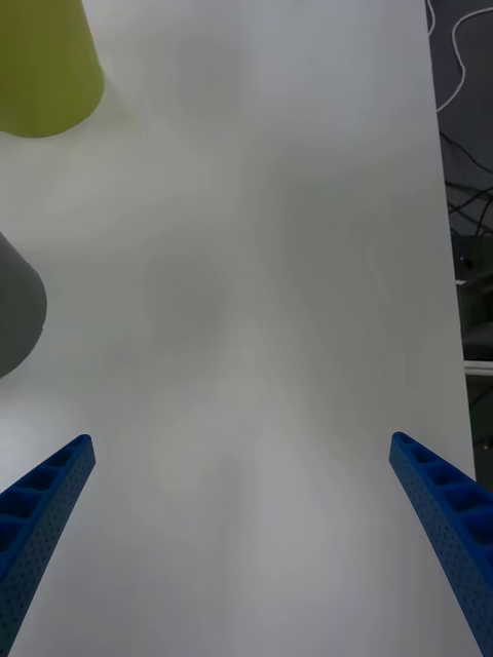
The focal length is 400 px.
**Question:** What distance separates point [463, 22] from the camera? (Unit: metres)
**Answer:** 1.623 m

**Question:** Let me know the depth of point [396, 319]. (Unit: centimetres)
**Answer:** 41.2 cm

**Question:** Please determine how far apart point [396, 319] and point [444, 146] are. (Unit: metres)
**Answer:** 1.355 m

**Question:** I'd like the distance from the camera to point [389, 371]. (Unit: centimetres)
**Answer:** 39.6 cm

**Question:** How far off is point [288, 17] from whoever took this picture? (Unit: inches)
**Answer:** 21.8 in

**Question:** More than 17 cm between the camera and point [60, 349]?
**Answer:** Yes

